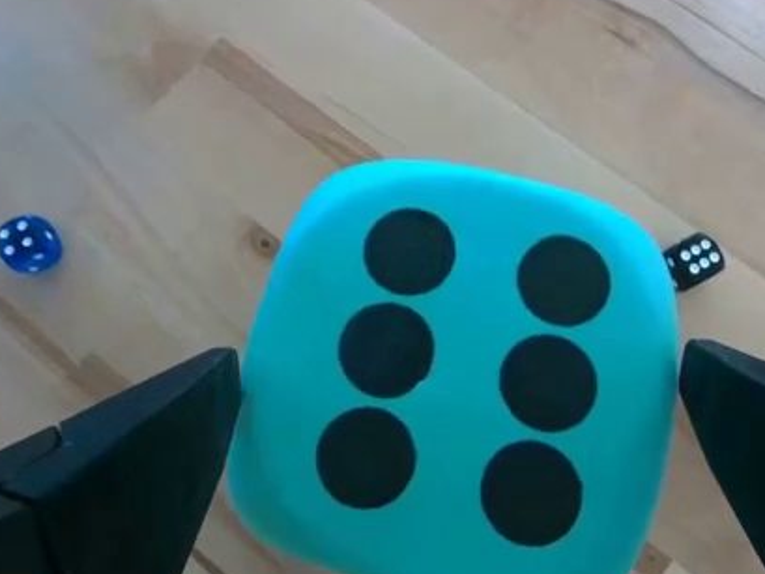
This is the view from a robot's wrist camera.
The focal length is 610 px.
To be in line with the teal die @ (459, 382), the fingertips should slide 0.3 centimetres left.
